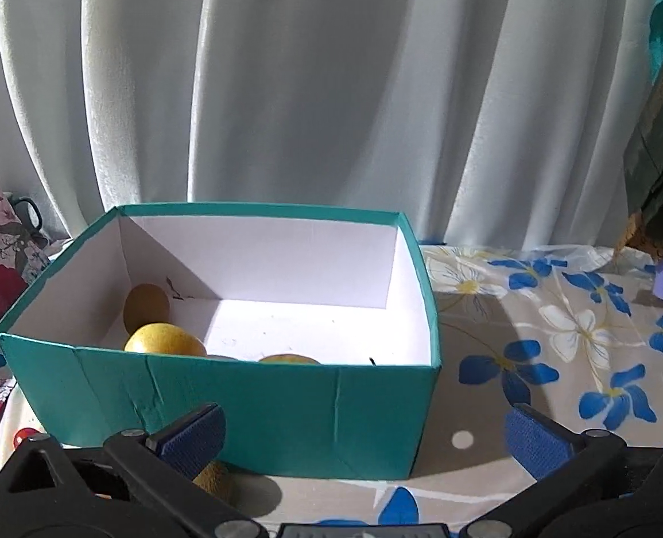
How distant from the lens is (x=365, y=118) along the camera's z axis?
0.49 m

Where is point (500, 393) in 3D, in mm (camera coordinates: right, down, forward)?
(145, 107, 339)

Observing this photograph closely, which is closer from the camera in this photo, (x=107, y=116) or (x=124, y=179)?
(x=107, y=116)

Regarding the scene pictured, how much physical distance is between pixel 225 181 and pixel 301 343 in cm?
23.7

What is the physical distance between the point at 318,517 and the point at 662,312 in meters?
0.51

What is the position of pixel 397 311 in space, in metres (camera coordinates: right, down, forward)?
(0.060, 0.039, 0.388)

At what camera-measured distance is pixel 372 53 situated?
0.45m

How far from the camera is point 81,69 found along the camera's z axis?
448 mm

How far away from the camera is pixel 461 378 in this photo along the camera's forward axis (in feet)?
1.17

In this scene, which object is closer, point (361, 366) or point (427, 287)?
point (361, 366)

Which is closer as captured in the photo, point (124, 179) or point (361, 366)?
point (361, 366)

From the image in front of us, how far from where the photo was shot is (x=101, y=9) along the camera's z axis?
0.37 metres

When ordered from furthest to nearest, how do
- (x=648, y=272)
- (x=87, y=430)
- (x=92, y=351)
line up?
(x=648, y=272) > (x=87, y=430) > (x=92, y=351)

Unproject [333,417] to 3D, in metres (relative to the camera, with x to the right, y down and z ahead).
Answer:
(0.001, 0.084, 0.232)

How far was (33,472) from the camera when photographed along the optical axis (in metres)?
0.07

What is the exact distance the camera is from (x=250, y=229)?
40.1 cm

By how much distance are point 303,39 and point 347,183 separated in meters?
0.19

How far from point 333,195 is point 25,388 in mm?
417

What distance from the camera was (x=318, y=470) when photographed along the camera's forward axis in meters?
0.26

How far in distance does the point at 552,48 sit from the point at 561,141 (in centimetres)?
12.4

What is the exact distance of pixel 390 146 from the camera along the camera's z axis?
20.18 inches

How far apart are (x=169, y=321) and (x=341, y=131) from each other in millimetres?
293

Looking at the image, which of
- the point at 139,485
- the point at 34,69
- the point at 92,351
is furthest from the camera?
the point at 34,69
